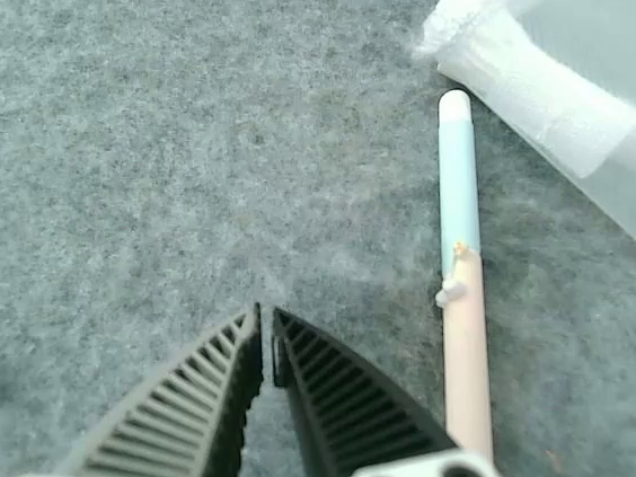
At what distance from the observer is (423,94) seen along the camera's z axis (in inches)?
7.46

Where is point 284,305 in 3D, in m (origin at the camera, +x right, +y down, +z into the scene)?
(-0.010, 0.021, 0.158)

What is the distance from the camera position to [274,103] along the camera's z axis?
18.7 cm

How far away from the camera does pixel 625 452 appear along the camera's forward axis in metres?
0.144

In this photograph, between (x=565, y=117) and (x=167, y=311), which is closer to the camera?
(x=167, y=311)

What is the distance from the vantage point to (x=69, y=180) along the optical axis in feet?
0.568

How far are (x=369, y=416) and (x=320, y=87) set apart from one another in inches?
5.26

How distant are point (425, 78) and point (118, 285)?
13.1cm

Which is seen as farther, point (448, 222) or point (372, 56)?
point (372, 56)

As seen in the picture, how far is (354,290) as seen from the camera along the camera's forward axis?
16.0cm

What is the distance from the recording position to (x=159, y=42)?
7.73 inches

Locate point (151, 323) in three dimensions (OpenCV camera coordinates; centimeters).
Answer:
(-5.1, 2.6, 15.5)

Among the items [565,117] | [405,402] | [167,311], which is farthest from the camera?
[565,117]

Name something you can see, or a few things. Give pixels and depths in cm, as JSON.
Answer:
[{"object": "pen", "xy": [464, 285], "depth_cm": 15.5}]

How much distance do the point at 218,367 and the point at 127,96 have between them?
12.3 centimetres

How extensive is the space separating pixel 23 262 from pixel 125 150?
4.9cm

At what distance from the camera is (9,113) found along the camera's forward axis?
7.22 inches

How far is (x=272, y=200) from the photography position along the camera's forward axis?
0.562 ft
